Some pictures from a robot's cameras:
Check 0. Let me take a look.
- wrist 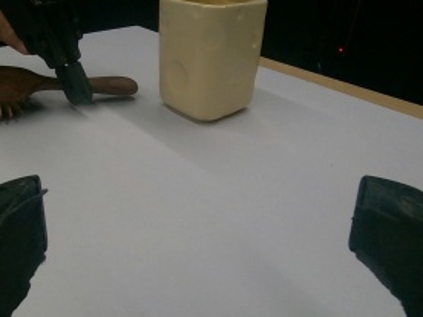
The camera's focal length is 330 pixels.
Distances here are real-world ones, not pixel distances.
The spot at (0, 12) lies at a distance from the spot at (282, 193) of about 29.1 cm.
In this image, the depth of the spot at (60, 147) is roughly 28.1 cm.
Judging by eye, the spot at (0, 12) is 28.2 cm from the camera.
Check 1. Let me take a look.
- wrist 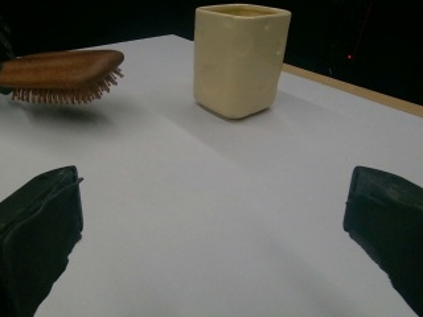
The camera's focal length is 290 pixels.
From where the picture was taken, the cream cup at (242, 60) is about 28.9 cm away.
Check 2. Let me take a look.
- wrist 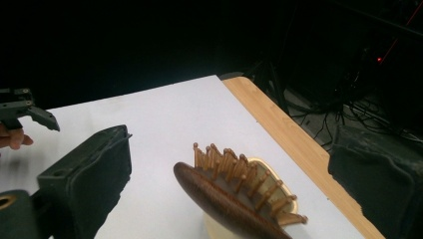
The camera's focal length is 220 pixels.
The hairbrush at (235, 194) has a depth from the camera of 11.8 cm.
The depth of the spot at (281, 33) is 127.1 cm.
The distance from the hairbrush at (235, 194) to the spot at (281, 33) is 133.9 cm.
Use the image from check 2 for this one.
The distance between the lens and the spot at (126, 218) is 30.8 cm.
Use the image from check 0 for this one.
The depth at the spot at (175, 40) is 31.0 cm.
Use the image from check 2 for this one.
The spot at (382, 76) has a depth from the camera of 158.2 cm.
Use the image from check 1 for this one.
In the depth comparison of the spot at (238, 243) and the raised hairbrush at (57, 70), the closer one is the spot at (238, 243).
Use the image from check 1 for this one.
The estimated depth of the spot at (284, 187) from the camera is 24.3 cm.
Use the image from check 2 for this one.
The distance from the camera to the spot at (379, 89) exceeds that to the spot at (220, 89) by 105.7 cm.
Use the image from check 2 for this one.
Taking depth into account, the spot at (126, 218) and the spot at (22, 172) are 19.2 cm apart.
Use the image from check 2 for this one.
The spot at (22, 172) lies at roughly 34.3 cm from the camera.
